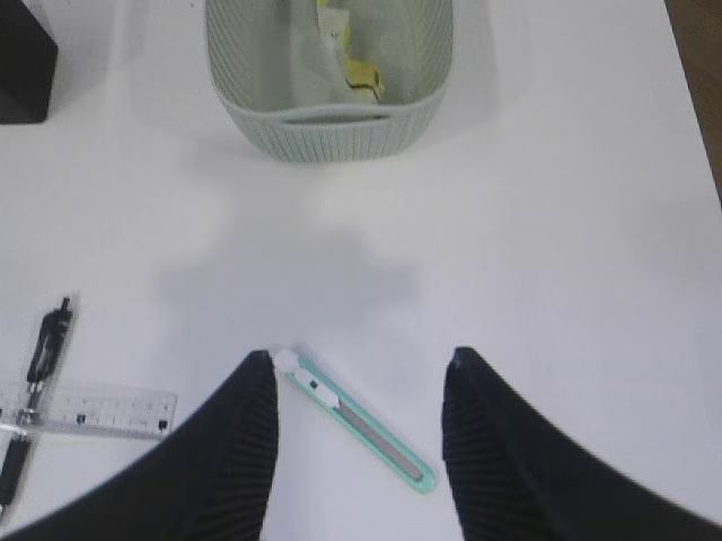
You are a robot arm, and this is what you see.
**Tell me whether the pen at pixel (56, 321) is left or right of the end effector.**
Left.

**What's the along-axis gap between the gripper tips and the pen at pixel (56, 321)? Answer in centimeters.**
22.0 centimeters.

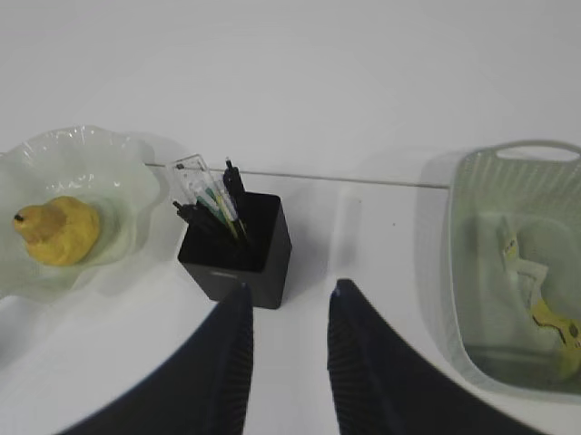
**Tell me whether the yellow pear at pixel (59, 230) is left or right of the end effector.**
Left.

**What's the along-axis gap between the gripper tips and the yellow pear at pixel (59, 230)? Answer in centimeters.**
30.2 centimeters.

